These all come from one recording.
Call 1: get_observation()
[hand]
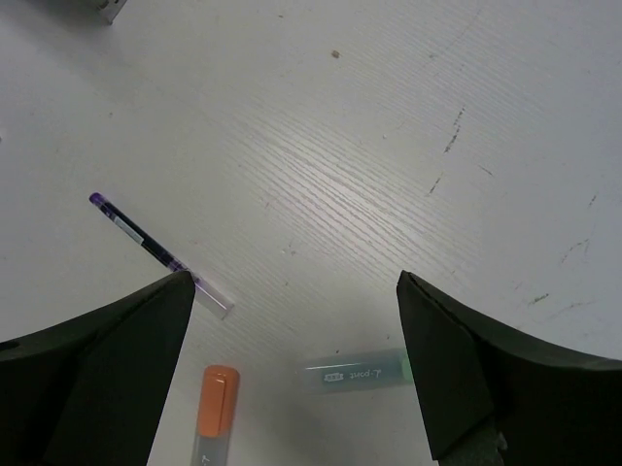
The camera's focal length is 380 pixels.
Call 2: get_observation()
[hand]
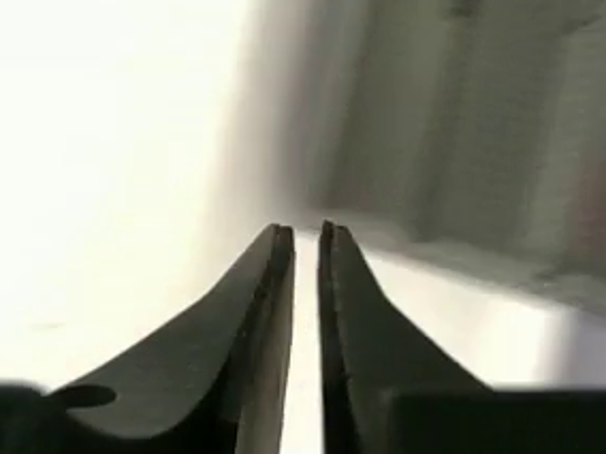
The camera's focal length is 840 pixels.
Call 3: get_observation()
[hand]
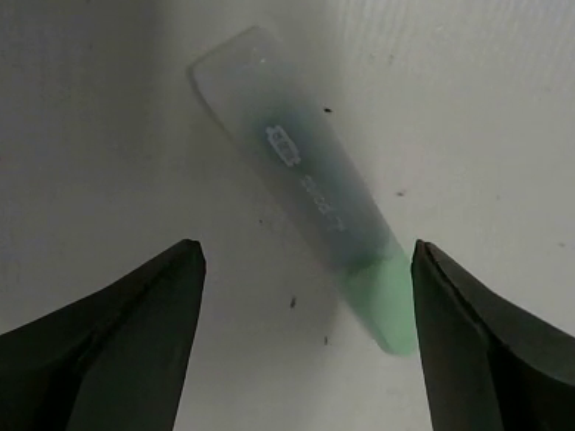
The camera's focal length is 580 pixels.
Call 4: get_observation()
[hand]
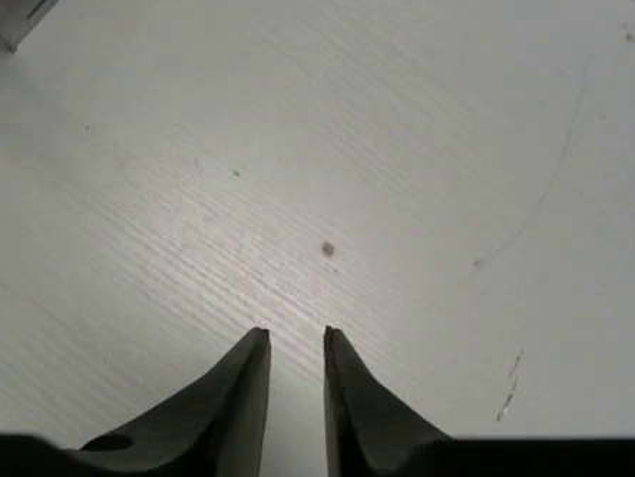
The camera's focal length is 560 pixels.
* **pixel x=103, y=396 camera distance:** 23.9 cm
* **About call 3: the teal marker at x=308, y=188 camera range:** 17.2 cm
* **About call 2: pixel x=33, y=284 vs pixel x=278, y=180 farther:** pixel x=278, y=180
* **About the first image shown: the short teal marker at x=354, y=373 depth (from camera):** 26.9 cm
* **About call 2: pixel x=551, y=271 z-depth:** 27.9 cm
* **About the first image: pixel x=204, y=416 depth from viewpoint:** 26.2 cm
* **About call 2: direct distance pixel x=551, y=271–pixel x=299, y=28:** 13.4 cm
